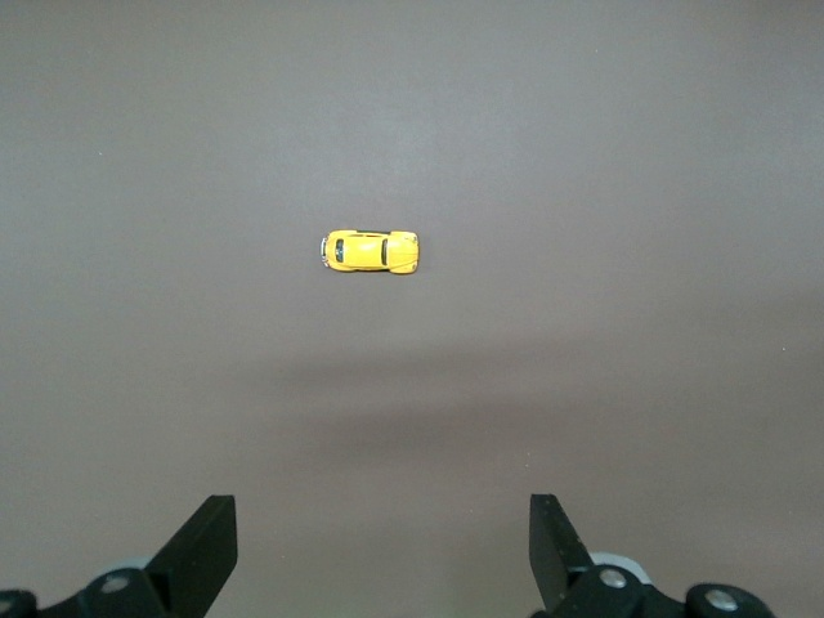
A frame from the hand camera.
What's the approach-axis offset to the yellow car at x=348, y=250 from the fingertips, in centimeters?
39.9 cm
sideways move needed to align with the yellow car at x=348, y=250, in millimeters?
65 mm to the left
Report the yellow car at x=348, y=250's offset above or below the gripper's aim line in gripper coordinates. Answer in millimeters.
99 mm up
